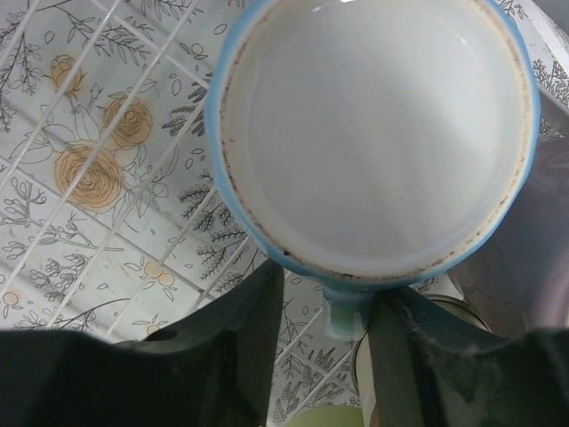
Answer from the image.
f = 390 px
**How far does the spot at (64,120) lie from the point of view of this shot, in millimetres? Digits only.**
229

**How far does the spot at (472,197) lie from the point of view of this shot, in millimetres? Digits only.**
95

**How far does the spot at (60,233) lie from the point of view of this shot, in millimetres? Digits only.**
245

